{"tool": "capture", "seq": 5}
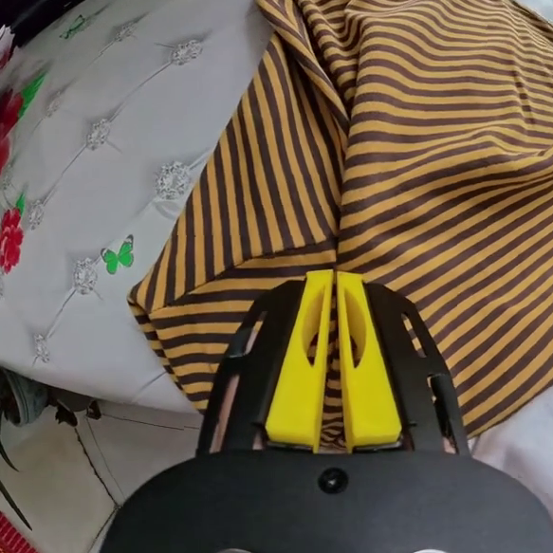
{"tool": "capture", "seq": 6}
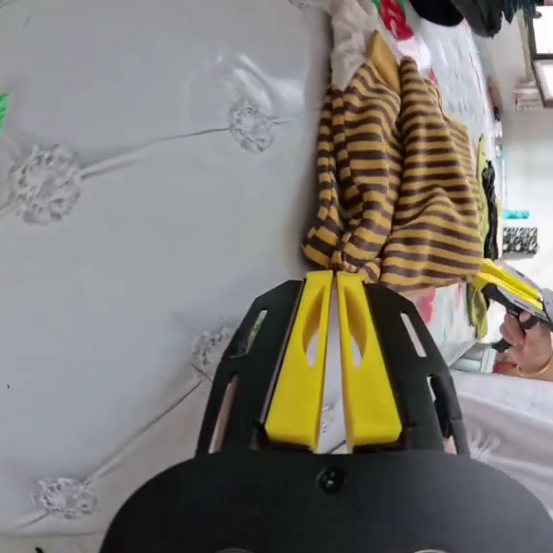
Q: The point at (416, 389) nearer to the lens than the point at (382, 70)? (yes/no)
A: Yes
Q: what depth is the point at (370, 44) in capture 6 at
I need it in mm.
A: 170 millimeters
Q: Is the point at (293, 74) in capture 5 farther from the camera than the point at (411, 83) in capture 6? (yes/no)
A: No
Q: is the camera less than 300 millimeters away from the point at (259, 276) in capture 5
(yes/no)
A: Yes
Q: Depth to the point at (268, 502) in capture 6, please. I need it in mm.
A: 44 millimeters
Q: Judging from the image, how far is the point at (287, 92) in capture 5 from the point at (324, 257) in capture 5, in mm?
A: 107 millimeters
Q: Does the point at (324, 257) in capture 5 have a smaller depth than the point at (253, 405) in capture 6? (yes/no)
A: No
